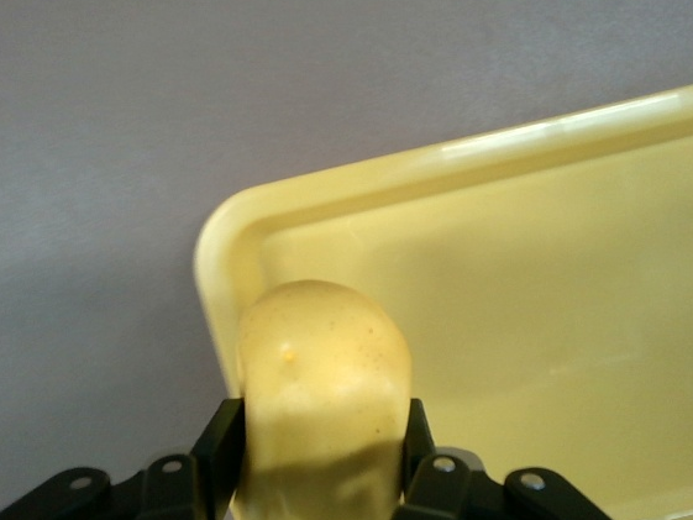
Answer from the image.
1. Of the yellow-orange potato @ (321, 394) and the surface at (504, 68), which has the smaller depth?
Options: the yellow-orange potato @ (321, 394) | the surface at (504, 68)
the yellow-orange potato @ (321, 394)
2. What distance separates the surface at (68, 136) from the camera?
Options: 240 mm | 337 mm | 660 mm | 471 mm
240 mm
3. What is the depth value of the surface at (182, 116)?
Options: 408 mm | 140 mm | 82 mm | 239 mm
239 mm
4. In the actual world, the surface at (504, 68) is how far from the surface at (570, 264)?
Options: 107 mm | 236 mm
107 mm
